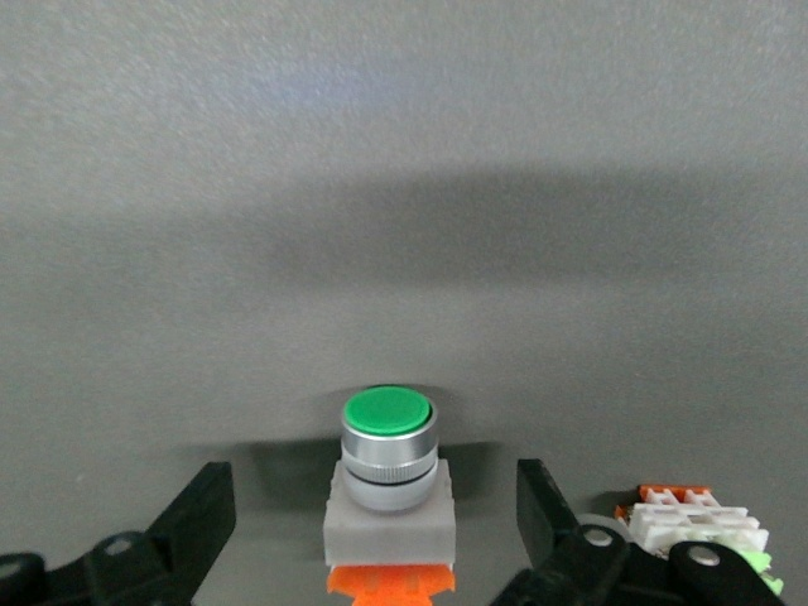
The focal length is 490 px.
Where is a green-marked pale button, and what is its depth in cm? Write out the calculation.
Location: (380, 410)
Endpoints: (345, 411), (431, 411)
Apparent size = 431 - 345 = 86 px
True size ≈ 2.4 cm
Depth = focal length × true size / apparent size = 490 × 2.4 / 86 = 13.7 cm
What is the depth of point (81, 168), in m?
0.13
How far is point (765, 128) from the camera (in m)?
0.13
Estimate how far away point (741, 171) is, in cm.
13.2
